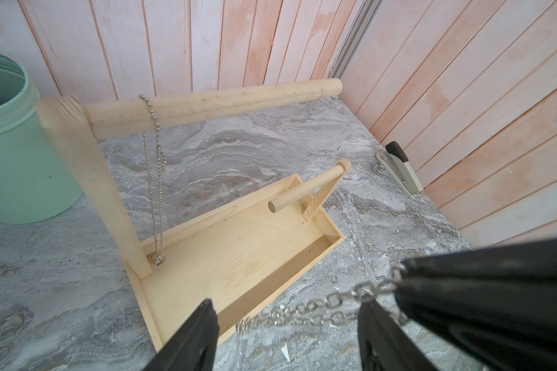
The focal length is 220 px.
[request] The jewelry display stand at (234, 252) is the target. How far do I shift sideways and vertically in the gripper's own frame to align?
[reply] 0.08m to the left and 0.16m down
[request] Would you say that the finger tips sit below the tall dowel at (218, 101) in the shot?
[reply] yes
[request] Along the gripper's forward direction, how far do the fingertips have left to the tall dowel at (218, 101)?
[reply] 0.10m
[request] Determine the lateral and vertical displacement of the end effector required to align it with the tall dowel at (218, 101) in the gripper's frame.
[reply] 0.05m to the left and 0.07m up
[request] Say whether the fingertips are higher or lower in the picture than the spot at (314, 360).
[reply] higher
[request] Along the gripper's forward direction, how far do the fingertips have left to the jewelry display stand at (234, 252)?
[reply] 0.20m
